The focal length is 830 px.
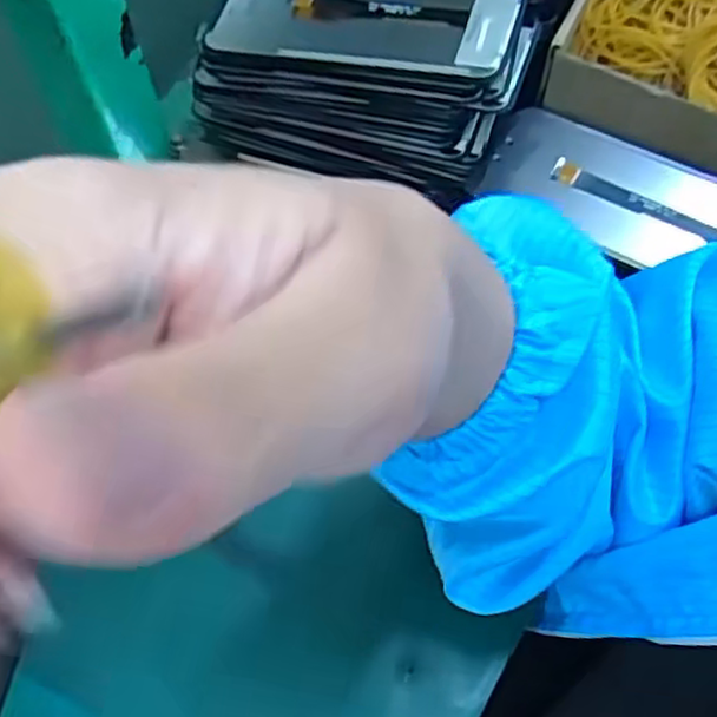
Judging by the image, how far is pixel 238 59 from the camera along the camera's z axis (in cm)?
45.1

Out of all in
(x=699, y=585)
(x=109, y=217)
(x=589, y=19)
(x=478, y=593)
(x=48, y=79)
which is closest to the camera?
(x=109, y=217)

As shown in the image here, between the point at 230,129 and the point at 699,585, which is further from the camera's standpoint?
the point at 230,129

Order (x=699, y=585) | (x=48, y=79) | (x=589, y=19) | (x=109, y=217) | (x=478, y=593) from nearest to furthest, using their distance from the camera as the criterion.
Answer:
(x=109, y=217), (x=699, y=585), (x=478, y=593), (x=48, y=79), (x=589, y=19)

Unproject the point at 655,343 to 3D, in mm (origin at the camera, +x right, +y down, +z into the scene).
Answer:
(119, -5, 329)

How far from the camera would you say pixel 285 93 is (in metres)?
0.47

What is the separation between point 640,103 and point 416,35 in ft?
0.43

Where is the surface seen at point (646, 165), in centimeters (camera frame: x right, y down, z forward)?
(15.8, -10.4, 45.7)

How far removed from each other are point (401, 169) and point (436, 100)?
54 millimetres

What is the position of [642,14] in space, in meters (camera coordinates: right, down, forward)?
(0.158, -0.189, 0.471)

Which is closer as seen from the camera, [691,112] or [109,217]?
[109,217]

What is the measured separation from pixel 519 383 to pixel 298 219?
0.15 metres

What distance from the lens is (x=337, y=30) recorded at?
1.446 feet

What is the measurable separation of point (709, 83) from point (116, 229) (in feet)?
1.45

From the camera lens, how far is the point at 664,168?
0.46 meters

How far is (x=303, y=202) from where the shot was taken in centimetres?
12.4

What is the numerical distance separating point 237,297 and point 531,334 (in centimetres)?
15.6

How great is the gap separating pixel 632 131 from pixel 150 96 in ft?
0.87

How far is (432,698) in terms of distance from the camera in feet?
1.27

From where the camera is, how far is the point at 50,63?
1.385 ft

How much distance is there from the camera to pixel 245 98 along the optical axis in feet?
1.58

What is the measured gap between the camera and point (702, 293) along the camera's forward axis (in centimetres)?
33.4
